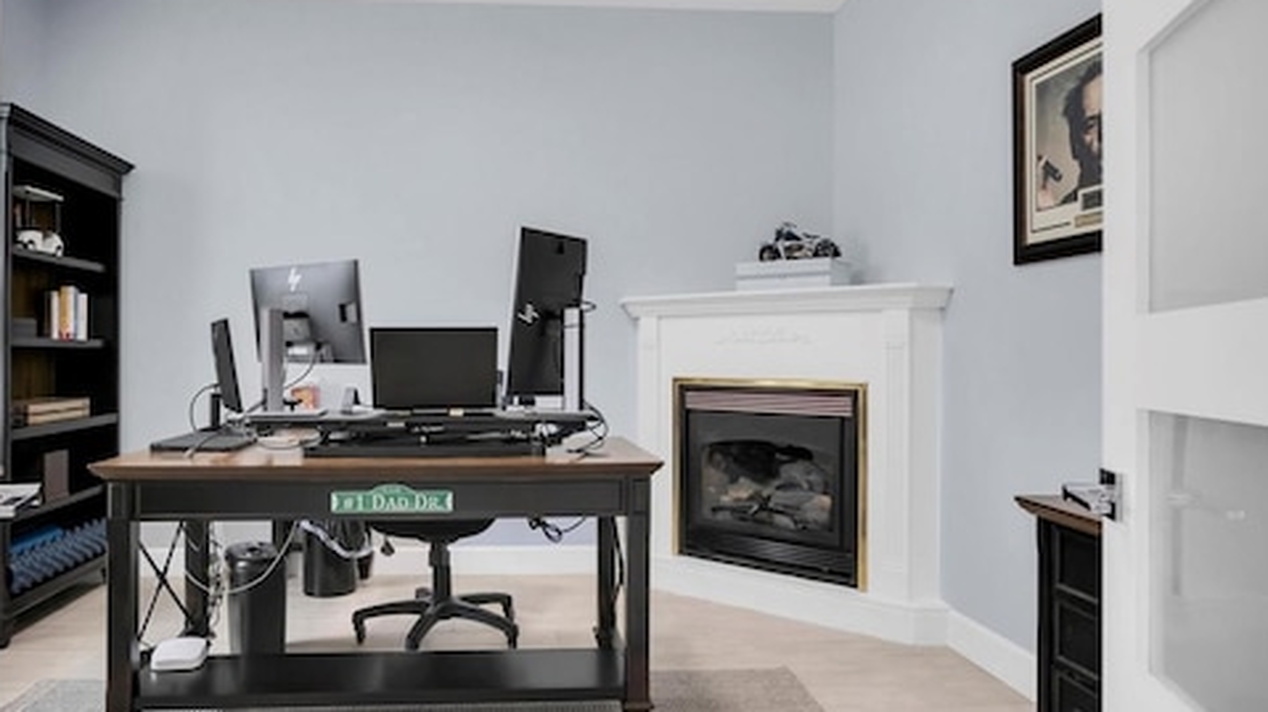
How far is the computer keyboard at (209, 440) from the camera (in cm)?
276.8
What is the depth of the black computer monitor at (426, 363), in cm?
268.2
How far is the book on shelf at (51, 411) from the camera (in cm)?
373.8
